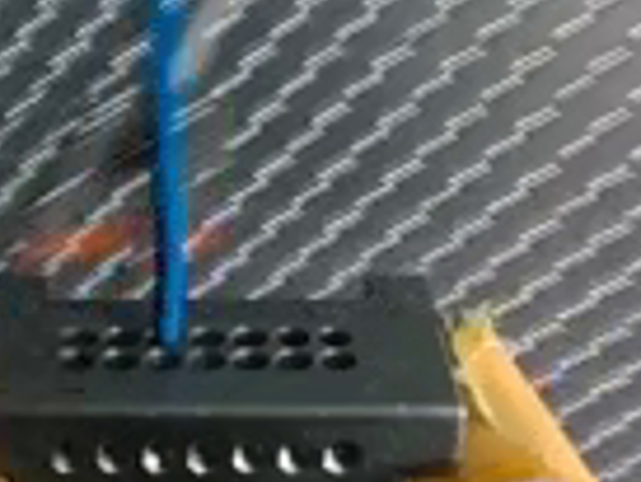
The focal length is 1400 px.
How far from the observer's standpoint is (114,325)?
0.439 feet

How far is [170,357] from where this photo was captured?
130 mm

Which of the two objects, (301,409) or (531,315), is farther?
(531,315)

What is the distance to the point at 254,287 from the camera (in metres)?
0.473

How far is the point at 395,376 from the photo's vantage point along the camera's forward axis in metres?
0.127

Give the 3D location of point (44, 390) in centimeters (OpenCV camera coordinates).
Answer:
(-2.4, 1.3, 12.3)

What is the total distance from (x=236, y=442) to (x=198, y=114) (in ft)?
1.050

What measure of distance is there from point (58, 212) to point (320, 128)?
0.099 metres

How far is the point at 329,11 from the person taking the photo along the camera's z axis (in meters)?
0.407

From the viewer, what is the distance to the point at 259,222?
45.6 cm

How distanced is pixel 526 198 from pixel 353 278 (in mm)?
65

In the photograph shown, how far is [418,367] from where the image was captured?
0.129m

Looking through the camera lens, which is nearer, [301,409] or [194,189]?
[301,409]

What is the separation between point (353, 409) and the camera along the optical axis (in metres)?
0.123

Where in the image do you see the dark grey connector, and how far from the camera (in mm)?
(212, 376), 126 mm

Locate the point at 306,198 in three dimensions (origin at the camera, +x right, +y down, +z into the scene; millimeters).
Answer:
(-4, -13, 447)

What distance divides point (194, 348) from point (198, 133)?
314 millimetres

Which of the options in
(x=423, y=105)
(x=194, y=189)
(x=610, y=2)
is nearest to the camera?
(x=610, y=2)
